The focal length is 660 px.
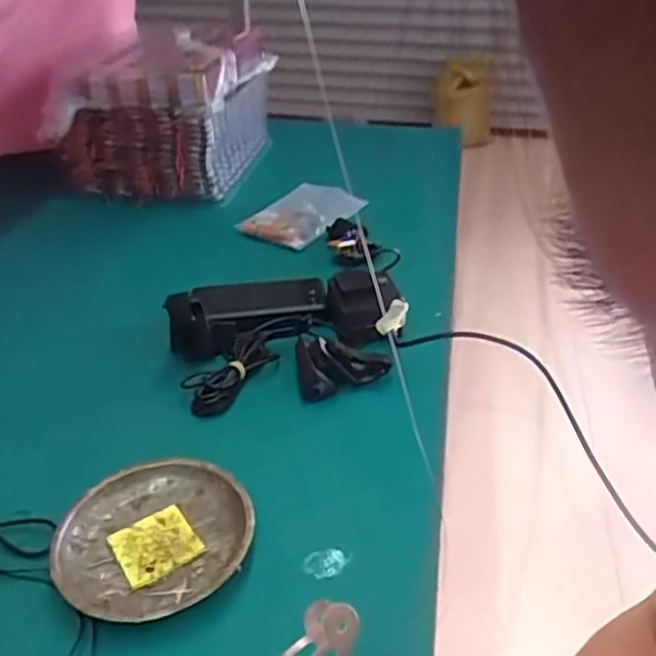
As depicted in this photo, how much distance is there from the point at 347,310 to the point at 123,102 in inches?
21.03

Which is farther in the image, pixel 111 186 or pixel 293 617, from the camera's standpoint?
pixel 111 186

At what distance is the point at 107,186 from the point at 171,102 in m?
0.176

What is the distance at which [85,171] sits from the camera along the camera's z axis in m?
1.022

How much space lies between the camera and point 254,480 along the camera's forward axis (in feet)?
1.758

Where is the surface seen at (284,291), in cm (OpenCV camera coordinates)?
(-5.3, -4.4, 79.5)

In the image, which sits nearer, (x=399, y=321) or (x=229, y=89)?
(x=399, y=321)

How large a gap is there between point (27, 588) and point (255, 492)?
17.5 cm

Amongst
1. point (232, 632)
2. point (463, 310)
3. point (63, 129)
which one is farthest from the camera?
point (63, 129)

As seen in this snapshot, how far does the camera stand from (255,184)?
3.934ft

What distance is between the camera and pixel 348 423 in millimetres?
609

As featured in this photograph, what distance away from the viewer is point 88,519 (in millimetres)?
523

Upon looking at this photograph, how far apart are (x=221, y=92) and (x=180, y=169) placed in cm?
15.2

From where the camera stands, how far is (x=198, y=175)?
1.042 meters

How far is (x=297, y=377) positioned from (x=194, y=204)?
1.584 feet

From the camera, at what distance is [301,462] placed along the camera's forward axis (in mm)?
556

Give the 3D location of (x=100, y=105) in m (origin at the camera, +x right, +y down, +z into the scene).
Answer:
(-0.341, -0.334, 0.989)

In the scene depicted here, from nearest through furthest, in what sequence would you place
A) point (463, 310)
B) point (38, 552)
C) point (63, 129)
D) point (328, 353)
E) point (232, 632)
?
1. point (232, 632)
2. point (38, 552)
3. point (328, 353)
4. point (463, 310)
5. point (63, 129)

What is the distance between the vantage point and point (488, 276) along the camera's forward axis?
2.722 feet

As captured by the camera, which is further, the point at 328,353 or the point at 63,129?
the point at 63,129

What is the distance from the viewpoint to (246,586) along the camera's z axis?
47.6cm

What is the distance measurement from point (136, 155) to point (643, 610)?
34.88 inches

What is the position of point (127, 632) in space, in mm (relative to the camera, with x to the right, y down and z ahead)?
(-132, 199, 432)
